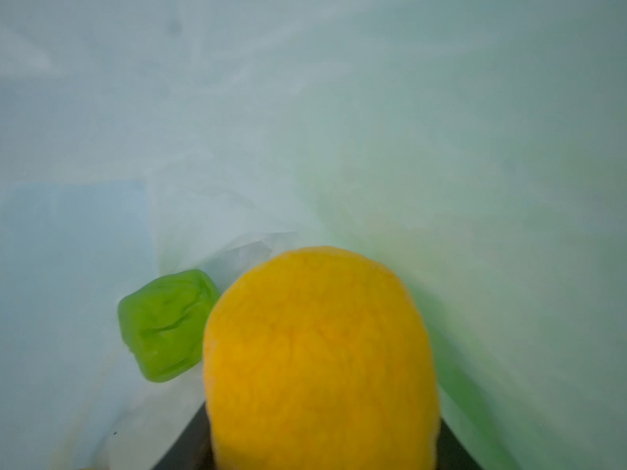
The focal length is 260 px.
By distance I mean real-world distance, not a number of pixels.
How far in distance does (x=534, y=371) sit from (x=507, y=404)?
2.1 centimetres

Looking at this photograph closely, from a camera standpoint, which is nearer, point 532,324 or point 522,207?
point 532,324

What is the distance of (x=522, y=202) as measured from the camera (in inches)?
6.92

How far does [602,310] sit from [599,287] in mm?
12

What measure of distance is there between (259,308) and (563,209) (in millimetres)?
198

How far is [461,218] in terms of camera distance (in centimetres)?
18.7

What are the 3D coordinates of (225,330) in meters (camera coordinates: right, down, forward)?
(-0.022, 0.023, 0.067)

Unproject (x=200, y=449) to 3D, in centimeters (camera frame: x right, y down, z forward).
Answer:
(-2.7, 4.8, 6.3)

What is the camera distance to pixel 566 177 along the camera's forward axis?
0.562 ft

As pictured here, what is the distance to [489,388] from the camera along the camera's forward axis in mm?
145

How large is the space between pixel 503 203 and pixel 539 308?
6.6 cm

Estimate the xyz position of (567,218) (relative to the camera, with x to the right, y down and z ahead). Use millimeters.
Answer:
(155, -10, 162)

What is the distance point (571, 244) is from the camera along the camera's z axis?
15.6 centimetres

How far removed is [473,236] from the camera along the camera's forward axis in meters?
0.179

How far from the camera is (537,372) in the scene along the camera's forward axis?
0.458 ft

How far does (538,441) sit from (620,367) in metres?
0.051

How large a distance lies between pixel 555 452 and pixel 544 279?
0.079 metres

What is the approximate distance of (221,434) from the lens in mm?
64

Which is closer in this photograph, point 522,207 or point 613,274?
point 613,274

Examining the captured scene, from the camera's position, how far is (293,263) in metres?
0.072
